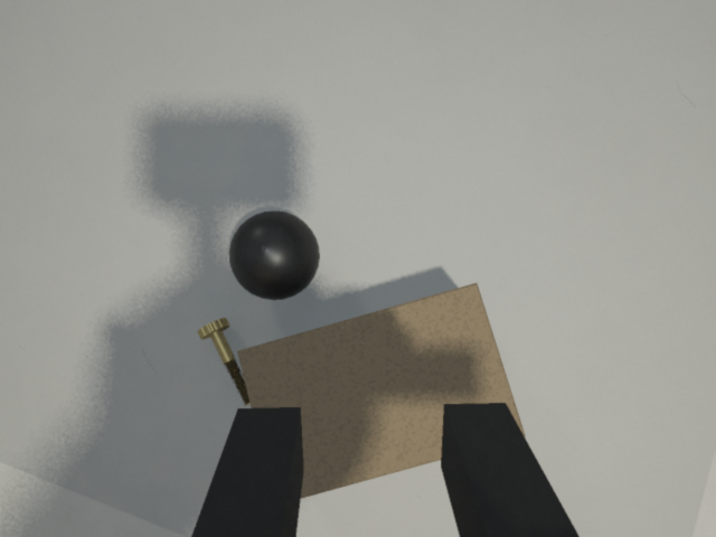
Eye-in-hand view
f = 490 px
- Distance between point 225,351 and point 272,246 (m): 0.060
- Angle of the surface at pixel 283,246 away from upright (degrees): 67
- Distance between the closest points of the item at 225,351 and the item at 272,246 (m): 0.020
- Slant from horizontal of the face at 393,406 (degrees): 0
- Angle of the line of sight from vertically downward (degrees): 8
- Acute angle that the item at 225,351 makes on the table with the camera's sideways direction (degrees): 62
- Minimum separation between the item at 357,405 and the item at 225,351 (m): 0.008
